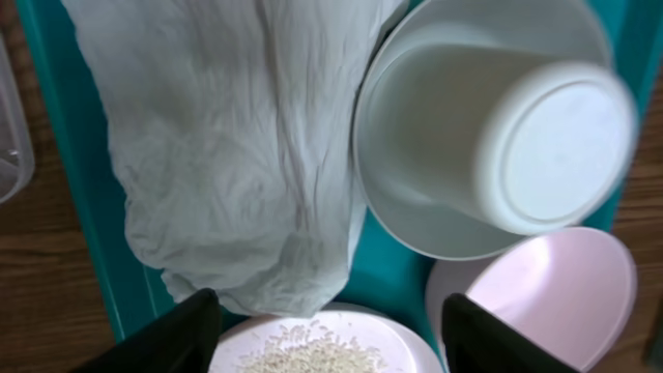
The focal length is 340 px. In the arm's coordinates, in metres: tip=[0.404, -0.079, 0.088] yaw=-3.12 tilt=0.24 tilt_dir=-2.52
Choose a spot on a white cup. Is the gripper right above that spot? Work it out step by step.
White cup: at (502, 144)
Going straight down, the gripper lands at: (301, 213)
Gap right in the picture ≈ 0.052 m
Gap up in the picture ≈ 0.044 m
Picture right, in the arm's axes = (cos(yaw), sin(yaw)) = (cos(-3.12), sin(-3.12)) = (-1.000, -0.022)
Picture up, in the arm's axes = (-sin(yaw), cos(yaw)) = (0.022, -1.000)
Move = gap right · picture right + gap up · picture up = 0.052 · (-1.000, -0.022) + 0.044 · (0.022, -1.000) = (-0.051, -0.045) m
Goal = tip + move = (0.404, -0.079) + (-0.051, -0.045) = (0.353, -0.124) m
Distance to move = √((-0.051)² + (-0.045)²) = 0.068 m
Lined up (within 0.02 m)? 0.068 ≥ 0.02, so no
